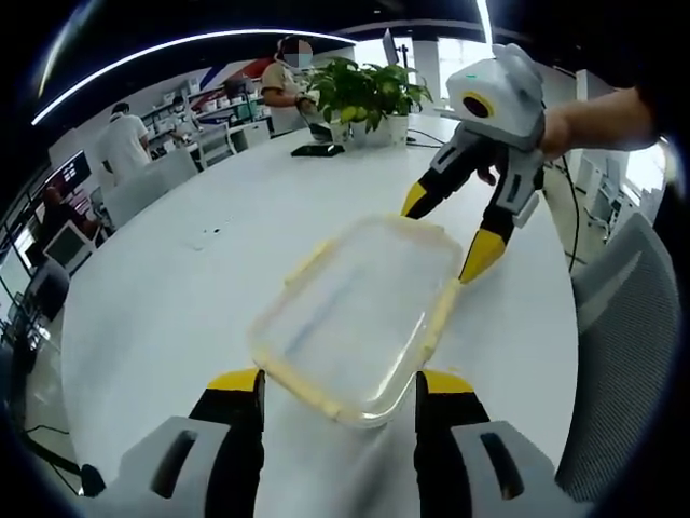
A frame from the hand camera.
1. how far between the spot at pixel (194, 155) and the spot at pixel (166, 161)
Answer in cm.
Approx. 227 centimeters
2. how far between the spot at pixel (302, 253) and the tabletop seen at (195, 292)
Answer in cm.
Approx. 16 centimeters
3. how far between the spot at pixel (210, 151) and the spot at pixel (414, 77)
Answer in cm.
Approx. 435 centimeters
